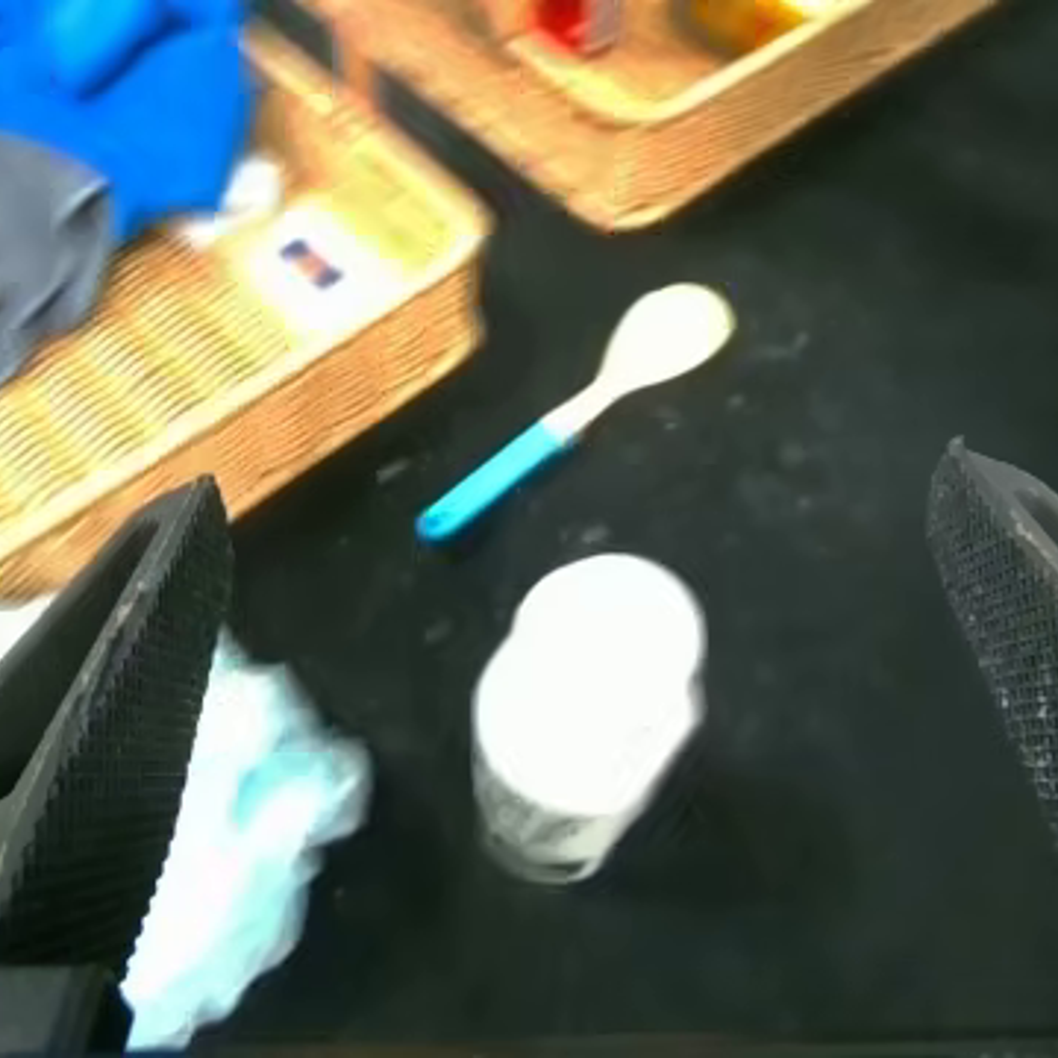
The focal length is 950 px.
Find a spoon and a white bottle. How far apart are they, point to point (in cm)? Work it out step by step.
Spoon: at (580, 412), depth ~ 42.2 cm
White bottle: at (586, 715), depth ~ 21.6 cm
Difference in the image plane ~ 9.4 cm
Depth difference = 42.2 - 21.6 = 20.6 cm
Total distance = sqrt(difference in the image plane**2 + depth difference**2) = sqrt(9.4**2 + 20.6**2) = 22.6 cm
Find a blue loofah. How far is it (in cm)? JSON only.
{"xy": [213, 853], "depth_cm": 25.9}
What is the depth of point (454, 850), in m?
0.331
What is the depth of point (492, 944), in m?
0.316
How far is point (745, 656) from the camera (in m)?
0.371
